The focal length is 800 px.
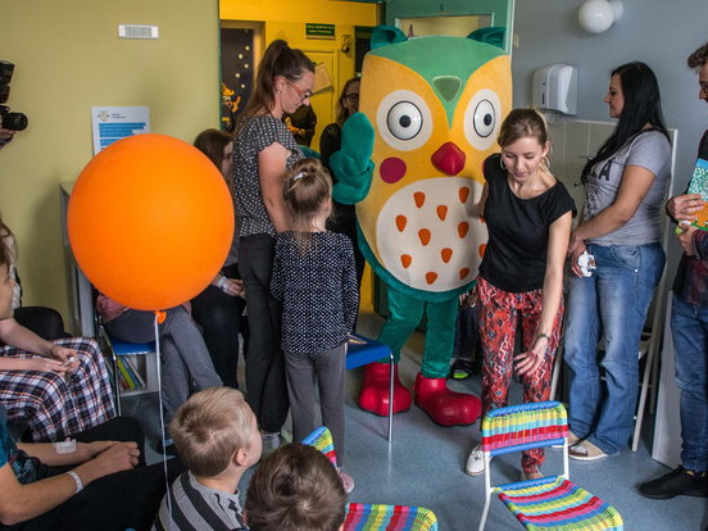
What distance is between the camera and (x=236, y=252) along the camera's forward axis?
3.11 m

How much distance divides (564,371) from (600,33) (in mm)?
1601

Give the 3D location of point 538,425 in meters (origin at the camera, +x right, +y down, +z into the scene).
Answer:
(0.54, 0.47, 2.33)

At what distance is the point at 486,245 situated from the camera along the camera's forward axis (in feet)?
9.94

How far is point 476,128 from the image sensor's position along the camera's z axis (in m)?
3.09

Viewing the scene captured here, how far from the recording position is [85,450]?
7.19ft

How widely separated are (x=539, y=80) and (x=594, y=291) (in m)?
1.44

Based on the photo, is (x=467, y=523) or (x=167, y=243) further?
(x=467, y=523)

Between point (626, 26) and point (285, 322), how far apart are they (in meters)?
2.14

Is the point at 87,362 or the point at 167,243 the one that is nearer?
the point at 167,243

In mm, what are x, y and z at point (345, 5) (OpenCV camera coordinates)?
(-57, -1848, 5726)

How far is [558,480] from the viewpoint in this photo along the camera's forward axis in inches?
90.4

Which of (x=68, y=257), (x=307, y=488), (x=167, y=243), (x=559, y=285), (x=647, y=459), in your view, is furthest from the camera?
(x=68, y=257)

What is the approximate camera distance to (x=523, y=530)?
2.59 meters

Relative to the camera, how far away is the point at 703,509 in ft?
8.74

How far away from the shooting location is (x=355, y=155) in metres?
3.00

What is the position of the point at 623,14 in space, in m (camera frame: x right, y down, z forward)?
(1.23, -1.15, 3.61)

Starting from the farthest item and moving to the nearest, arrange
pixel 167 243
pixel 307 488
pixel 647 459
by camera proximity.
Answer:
1. pixel 647 459
2. pixel 167 243
3. pixel 307 488

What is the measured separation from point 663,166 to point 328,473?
68.2 inches

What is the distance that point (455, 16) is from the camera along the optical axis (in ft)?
12.6

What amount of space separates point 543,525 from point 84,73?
2973 millimetres

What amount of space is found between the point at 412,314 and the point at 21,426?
1492 mm

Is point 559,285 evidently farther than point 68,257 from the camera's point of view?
No
